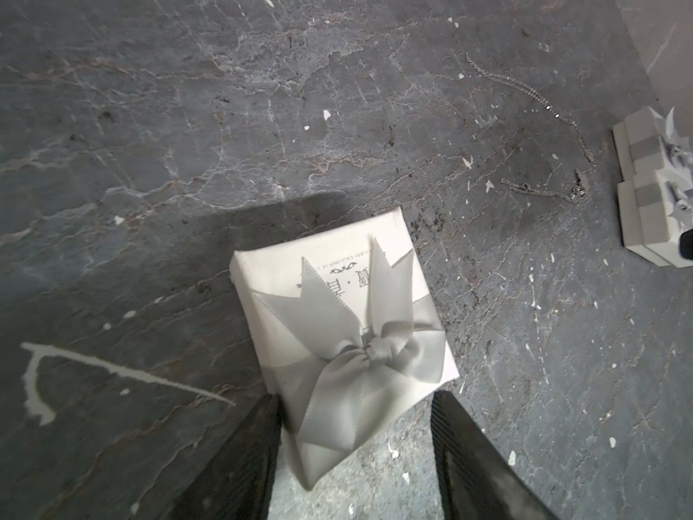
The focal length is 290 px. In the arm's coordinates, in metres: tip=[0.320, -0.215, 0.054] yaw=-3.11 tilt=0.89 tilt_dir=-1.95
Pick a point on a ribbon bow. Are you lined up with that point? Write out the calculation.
Ribbon bow: pixel (402, 347)
Going straight down, the gripper lands at: (356, 412)
Error right in the image ≈ 0.018 m
Error up in the image ≈ 0.018 m
Image right, in the arm's axes = (cos(yaw), sin(yaw)) = (cos(-3.11), sin(-3.11)) = (-1.000, -0.032)
Image up, in the arm's axes = (-sin(yaw), cos(yaw)) = (0.032, -1.000)
Move = error right * image right + error up * image up = 0.018 * (-1.000, -0.032) + 0.018 * (0.032, -1.000) = (-0.017, -0.019) m
Target = tip + move = (0.320, -0.215) + (-0.017, -0.019) = (0.303, -0.234) m
Distance to move = sqrt((-0.017)^2 + (-0.019)^2) = 0.025 m
Lined up (within 0.02 m)? 0.025 >= 0.02, so no
